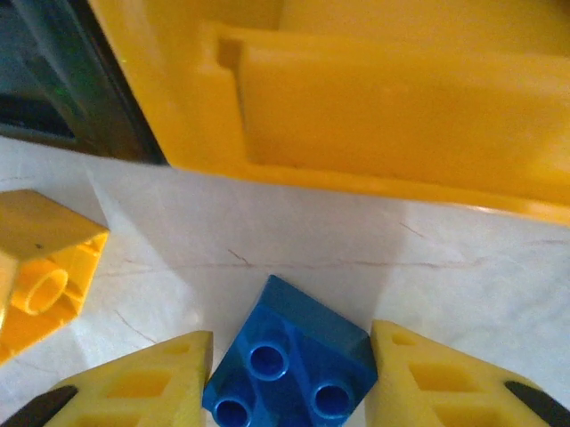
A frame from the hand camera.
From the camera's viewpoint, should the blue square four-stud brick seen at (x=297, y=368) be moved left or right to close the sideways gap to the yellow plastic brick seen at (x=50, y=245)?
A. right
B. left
B. left
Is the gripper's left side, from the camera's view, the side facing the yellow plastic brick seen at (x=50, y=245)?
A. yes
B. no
A. yes
